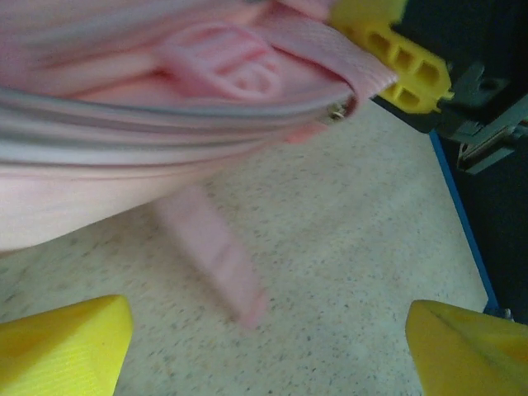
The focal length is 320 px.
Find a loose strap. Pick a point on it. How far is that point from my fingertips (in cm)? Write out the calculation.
Where the fingertips would meet: pixel (268, 315), depth ≈ 9.3 cm
Loose strap: pixel (216, 257), depth ≈ 20.2 cm
Forward = object depth − fingertip depth = 20.2 − 9.3 = 10.9 cm
Right of the fingertips ≈ -3.1 cm
Down from the fingertips ≈ 0.4 cm
Distance = √(forward² + right² + down²) = √(10.9² + (-3.1)² + 0.4²) = 11.3 cm
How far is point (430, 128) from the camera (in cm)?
15.3
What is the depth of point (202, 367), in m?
0.182
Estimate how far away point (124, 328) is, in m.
0.091
